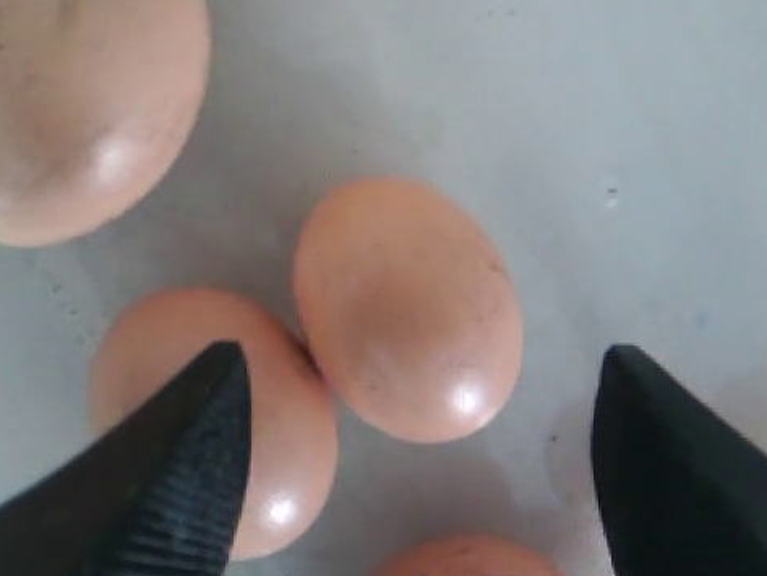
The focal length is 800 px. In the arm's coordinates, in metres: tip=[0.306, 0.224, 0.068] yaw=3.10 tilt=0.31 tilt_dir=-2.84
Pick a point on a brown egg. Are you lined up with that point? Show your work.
Brown egg: pixel (409, 309)
Spot straight below the gripper: (397, 346)
Offset right in the picture: about 0.003 m
Offset up in the picture: about 0.006 m
Picture right, in the arm's axes = (cos(yaw), sin(yaw)) = (cos(3.10), sin(3.10)) = (-0.999, 0.042)
Picture up, in the arm's axes = (-sin(yaw), cos(yaw)) = (-0.042, -0.999)
Move = offset right * picture right + offset up * picture up = 0.003 * (-0.999, 0.042) + 0.006 * (-0.042, -0.999) = (-0.003, -0.006) m
Target = tip + move = (0.306, 0.224) + (-0.003, -0.006) = (0.303, 0.218) m
Length of the move = sqrt((-0.003)^2 + (-0.006)^2) = 0.007 m
Lined up (within 0.02 m)? 0.007 < 0.02, so yes
